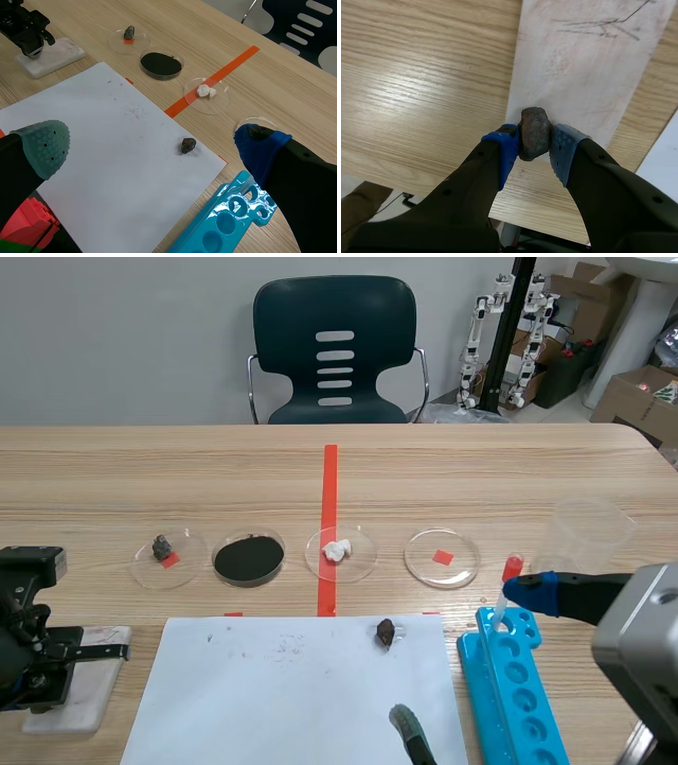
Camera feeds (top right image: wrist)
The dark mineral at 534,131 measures 1.9 cm across.
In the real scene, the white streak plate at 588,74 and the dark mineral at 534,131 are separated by 4.6 cm, point to point.
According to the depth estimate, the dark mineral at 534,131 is 12.6 cm from the camera.
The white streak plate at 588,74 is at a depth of 9.9 cm.
